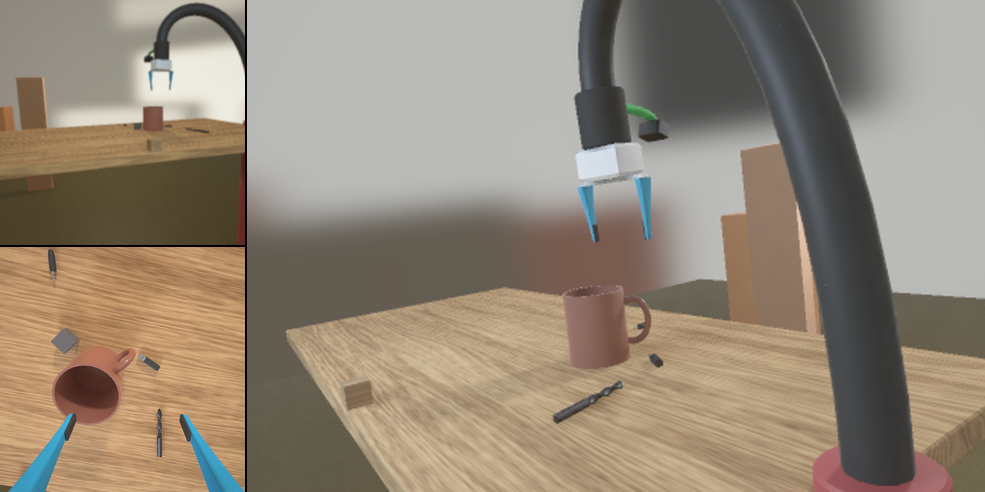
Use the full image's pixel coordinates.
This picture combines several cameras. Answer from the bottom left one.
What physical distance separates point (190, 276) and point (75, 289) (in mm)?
182

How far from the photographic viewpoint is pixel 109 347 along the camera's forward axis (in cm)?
32.3

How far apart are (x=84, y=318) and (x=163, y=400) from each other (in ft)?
0.69

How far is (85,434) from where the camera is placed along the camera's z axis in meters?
0.39

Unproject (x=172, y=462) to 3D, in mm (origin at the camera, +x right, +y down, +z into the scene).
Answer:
(112, 208, 405)

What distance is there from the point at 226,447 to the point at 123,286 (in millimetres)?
387

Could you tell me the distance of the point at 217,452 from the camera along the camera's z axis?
394mm

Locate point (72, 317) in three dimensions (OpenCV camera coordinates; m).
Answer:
(-0.083, -0.087, 0.308)

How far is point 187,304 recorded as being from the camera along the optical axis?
0.30 m

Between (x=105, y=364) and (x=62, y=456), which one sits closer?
(x=105, y=364)

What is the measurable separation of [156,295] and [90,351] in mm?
139

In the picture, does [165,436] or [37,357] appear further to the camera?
[165,436]

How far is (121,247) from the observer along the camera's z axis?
0.27 meters

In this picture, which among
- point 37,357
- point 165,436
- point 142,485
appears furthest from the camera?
point 142,485

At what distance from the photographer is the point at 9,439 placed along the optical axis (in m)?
0.40

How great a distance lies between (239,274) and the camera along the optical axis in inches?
10.98

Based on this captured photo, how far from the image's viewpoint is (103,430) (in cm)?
38.2
